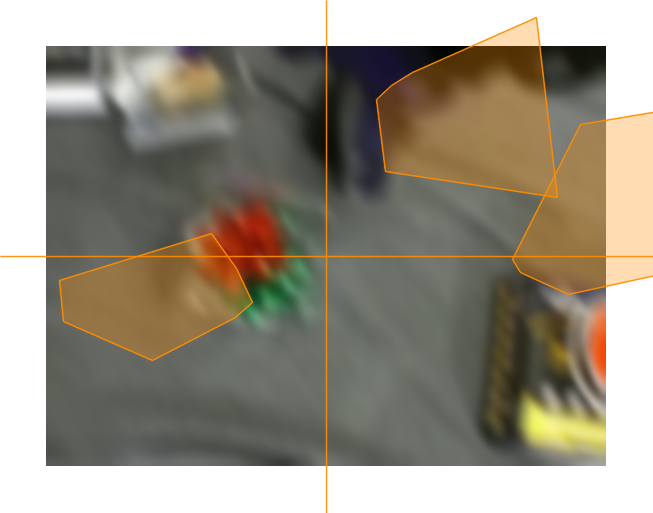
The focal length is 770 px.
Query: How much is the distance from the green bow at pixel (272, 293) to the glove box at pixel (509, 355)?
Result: Roughly 19.9 cm.
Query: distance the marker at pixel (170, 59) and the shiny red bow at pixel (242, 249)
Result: Roughly 16.1 cm.
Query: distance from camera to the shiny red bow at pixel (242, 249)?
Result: Roughly 56.0 cm.
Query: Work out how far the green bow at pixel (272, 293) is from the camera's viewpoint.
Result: Roughly 59.5 cm.
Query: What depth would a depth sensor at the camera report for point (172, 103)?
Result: Roughly 57.0 cm.
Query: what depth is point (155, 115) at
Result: Roughly 57.0 cm.
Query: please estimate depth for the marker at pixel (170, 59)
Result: Roughly 58.9 cm.
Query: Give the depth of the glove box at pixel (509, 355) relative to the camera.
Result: Roughly 63.3 cm.
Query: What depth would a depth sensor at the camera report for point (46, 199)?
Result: Roughly 58.7 cm.
